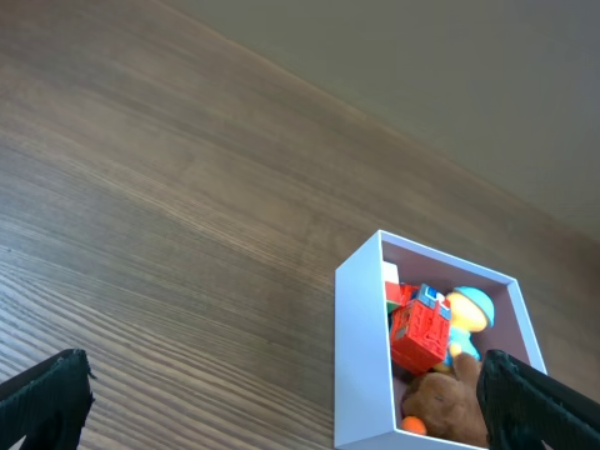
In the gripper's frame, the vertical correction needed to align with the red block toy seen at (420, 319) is 18.5 cm down.
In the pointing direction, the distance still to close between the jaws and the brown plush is 18.7 cm.
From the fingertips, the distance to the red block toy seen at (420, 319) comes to 33.5 cm.
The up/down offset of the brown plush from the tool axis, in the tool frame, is 23.1 cm down.
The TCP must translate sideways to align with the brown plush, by 13.9 cm to the right.
